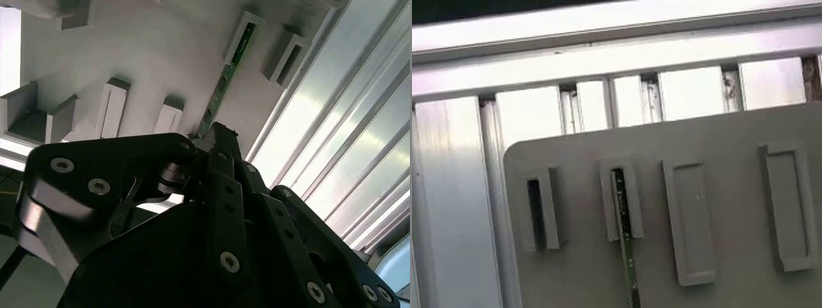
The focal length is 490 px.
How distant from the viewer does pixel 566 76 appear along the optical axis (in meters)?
0.240

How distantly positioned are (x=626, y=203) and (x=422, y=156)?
105 millimetres

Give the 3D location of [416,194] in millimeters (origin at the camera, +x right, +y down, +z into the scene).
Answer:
(-98, 20, 237)

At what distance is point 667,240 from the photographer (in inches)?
8.96

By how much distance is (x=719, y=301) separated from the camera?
8.92 inches

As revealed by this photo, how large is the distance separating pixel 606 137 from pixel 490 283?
90 mm

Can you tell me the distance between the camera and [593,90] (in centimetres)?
24.1

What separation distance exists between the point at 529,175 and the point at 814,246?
131 millimetres

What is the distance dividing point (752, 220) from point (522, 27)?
144 mm

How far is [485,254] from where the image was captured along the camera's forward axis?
0.768 feet

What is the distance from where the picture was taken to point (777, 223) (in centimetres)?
22.0

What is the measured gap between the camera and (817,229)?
229 mm

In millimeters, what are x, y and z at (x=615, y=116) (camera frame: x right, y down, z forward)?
(-1, -18, 240)

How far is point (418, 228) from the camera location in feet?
0.773

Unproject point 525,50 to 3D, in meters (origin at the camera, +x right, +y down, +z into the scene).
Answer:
(-0.045, -0.051, 0.245)

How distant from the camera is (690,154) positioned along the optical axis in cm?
23.0

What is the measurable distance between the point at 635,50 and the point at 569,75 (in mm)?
34

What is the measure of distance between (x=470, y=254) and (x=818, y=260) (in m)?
0.163
